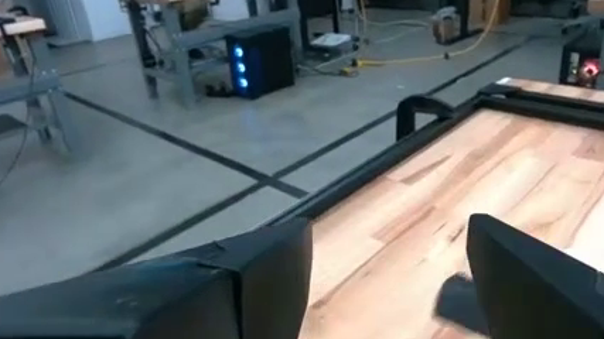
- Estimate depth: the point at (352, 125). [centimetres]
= 285.3
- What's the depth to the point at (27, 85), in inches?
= 103.3
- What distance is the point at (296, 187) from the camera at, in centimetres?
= 226.1
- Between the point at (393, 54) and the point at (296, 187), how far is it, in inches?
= 87.8
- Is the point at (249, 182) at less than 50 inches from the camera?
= No.
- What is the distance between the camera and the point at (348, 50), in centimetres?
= 407.7
